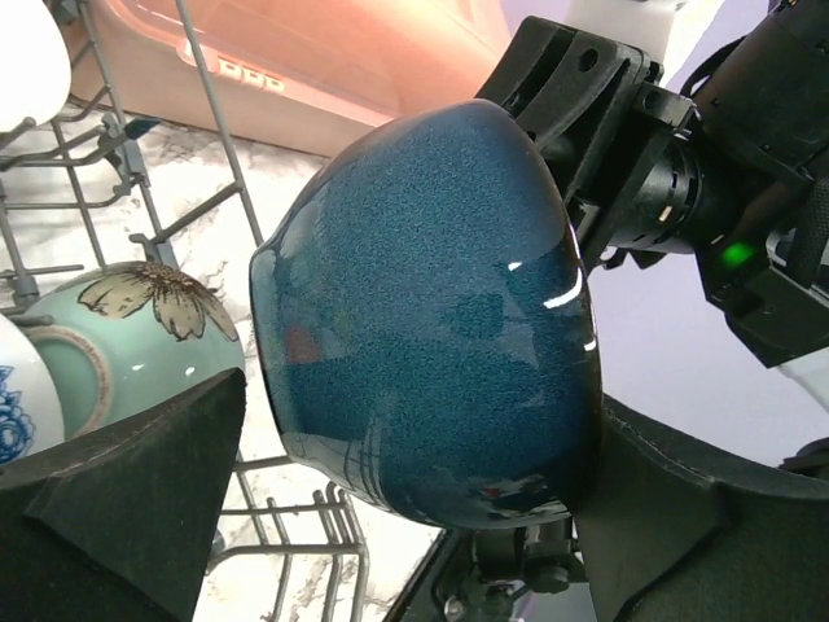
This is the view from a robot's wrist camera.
fingertips → the dark blue bowl near (421,298) (centimeters): 5.6
camera range to the white bowl near (30,404) (centimeters): 19.0
the white bowl near (30,404) sideways correction (centimeters; use signs: + is right): -14.1
